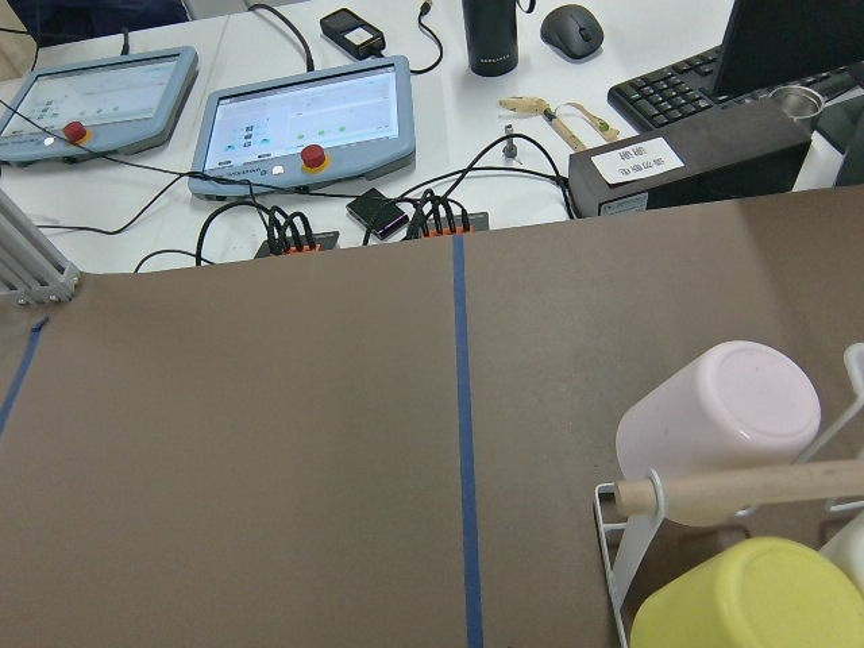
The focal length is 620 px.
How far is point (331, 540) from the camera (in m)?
0.43
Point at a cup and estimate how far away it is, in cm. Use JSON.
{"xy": [739, 408], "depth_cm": 27.5}
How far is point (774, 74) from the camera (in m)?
0.57
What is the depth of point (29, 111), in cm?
96.5
